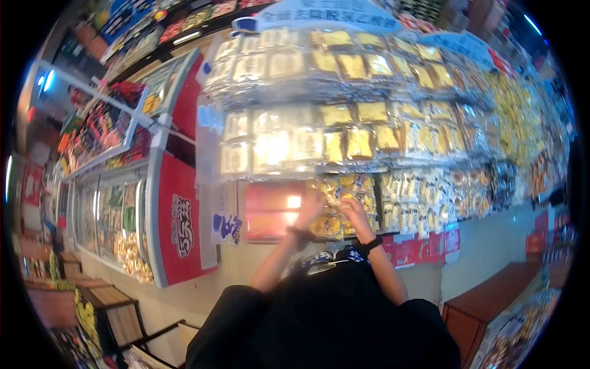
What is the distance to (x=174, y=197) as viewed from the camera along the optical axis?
3.270 feet

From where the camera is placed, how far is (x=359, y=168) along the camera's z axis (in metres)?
0.611

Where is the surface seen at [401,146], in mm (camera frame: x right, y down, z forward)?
(373, -133, 576)

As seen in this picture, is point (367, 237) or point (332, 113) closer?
point (367, 237)

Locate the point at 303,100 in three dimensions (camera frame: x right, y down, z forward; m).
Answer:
(0.027, -0.279, 0.581)

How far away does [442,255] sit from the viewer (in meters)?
1.263

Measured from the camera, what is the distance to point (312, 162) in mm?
568

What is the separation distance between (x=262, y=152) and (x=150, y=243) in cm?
77.9

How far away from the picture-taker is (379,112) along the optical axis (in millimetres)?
580

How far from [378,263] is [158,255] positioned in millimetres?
1026

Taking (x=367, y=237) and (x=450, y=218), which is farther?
(x=450, y=218)

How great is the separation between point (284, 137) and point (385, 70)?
40.5 cm

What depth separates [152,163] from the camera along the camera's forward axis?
0.844 metres

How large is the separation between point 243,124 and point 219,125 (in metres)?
0.093

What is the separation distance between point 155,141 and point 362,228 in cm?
112.6

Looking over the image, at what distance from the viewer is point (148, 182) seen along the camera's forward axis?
0.826 m

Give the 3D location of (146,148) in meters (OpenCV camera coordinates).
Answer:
(-0.853, -0.211, 0.823)

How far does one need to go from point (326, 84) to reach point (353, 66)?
0.111m

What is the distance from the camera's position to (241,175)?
1.910 ft

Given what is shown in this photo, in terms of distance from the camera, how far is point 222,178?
0.592 m

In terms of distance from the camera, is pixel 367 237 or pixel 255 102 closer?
pixel 367 237
